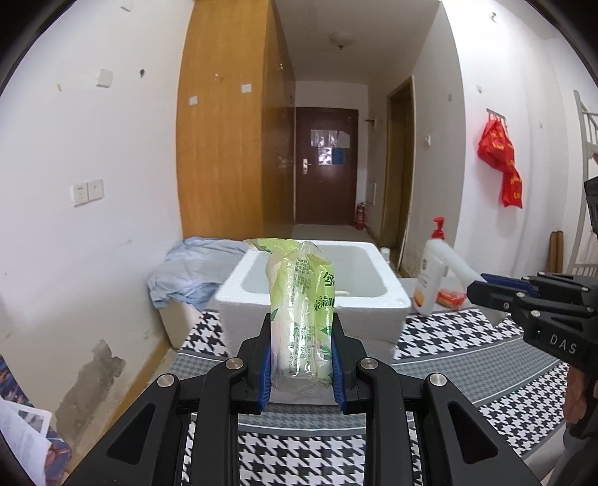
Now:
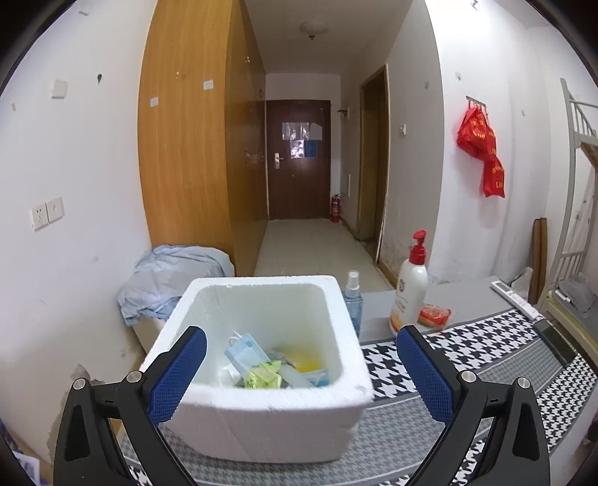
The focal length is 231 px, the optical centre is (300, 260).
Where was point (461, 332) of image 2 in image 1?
[475, 313]
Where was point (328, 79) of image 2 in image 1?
[356, 89]
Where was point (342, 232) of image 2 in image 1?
[366, 239]
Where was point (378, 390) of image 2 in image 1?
[404, 350]
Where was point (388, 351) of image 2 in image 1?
[411, 322]
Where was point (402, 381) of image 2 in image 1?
[424, 346]
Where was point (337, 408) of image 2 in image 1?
[385, 309]
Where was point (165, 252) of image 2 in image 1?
[197, 243]
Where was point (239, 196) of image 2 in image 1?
[271, 196]
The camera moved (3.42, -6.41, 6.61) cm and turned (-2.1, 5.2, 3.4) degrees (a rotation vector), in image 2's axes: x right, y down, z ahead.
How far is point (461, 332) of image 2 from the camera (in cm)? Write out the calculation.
Match in image 1: (475, 313)
Lens distortion: too large to triangulate
Estimated depth: about 37.3 cm
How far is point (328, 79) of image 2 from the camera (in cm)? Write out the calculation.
Match in image 1: (356, 89)
Lens distortion: too large to triangulate
Estimated depth: about 290.1 cm
